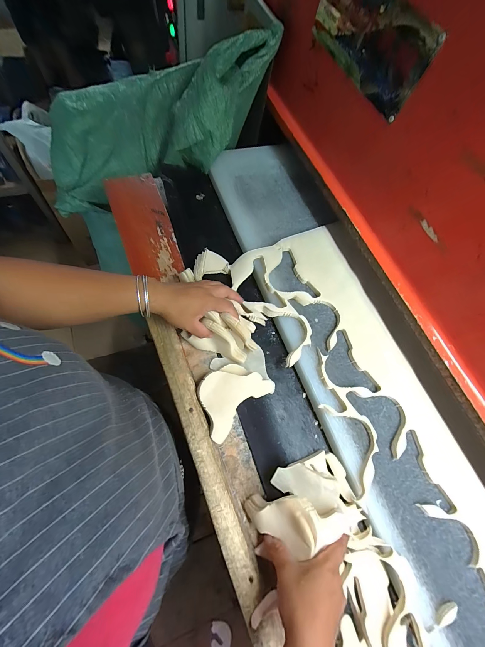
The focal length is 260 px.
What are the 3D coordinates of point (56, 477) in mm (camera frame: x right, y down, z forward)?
(-122, 101, 170)

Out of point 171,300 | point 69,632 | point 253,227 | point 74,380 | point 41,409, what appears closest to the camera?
point 69,632

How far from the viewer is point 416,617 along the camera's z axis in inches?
14.00

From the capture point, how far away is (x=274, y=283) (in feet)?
1.76

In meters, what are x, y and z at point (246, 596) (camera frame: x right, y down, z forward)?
(0.005, 0.346, 0.327)

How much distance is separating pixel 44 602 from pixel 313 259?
1.841 ft

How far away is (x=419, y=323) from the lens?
44.6 cm

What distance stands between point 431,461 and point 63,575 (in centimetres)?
51.8

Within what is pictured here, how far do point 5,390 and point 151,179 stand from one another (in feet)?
1.87

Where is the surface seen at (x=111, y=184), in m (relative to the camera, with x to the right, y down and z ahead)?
(-0.293, -0.311, 0.577)

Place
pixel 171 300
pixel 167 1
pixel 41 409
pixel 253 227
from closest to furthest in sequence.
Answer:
pixel 41 409 → pixel 171 300 → pixel 253 227 → pixel 167 1

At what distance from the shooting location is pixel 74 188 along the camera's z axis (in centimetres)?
68.8

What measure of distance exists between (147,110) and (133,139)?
0.07 m

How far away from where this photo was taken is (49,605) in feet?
0.43

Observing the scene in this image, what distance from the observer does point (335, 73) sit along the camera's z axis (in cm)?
50.8

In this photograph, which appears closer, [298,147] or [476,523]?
[476,523]

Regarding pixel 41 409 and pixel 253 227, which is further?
pixel 253 227

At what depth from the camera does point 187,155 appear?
0.61 metres

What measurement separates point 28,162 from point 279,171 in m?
1.01

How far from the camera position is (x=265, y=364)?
1.657 ft

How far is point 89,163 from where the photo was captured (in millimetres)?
667

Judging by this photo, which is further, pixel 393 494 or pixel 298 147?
pixel 298 147

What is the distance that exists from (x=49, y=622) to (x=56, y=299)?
30.0 centimetres
